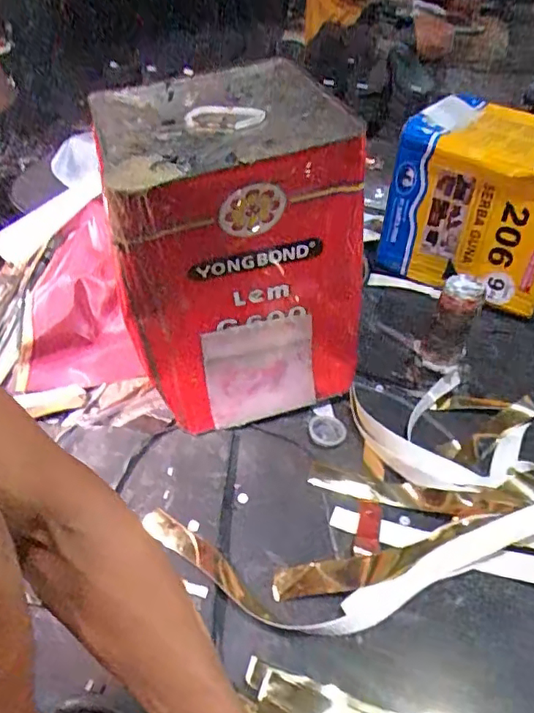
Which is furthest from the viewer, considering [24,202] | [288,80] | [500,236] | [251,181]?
[24,202]

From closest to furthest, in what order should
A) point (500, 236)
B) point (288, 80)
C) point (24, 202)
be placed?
point (288, 80)
point (500, 236)
point (24, 202)

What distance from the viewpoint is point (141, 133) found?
0.55 meters

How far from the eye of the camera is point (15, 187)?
105.6 cm

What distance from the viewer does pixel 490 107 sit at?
0.82 metres

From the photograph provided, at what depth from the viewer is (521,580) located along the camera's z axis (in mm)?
559

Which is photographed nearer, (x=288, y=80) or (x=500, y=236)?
(x=288, y=80)

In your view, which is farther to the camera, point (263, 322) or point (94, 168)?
point (94, 168)

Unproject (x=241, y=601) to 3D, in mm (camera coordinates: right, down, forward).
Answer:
(-26, 247, 558)

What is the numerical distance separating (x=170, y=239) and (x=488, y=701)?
1.676ft

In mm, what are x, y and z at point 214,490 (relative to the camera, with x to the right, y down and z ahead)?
(-61, 156, 643)

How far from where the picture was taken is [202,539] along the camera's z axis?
59.9 cm

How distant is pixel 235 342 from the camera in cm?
64.4

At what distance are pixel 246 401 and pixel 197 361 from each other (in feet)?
0.28

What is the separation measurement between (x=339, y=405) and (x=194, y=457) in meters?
0.20

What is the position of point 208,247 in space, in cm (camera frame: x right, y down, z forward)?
(-5.6, -10.6, 53.3)

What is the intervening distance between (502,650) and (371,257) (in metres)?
0.62

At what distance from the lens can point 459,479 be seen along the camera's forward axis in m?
0.61

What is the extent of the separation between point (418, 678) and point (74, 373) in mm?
580

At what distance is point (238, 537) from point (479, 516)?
260mm

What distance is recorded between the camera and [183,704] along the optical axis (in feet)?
1.18

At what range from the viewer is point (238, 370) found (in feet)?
2.19

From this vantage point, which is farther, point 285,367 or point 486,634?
point 285,367
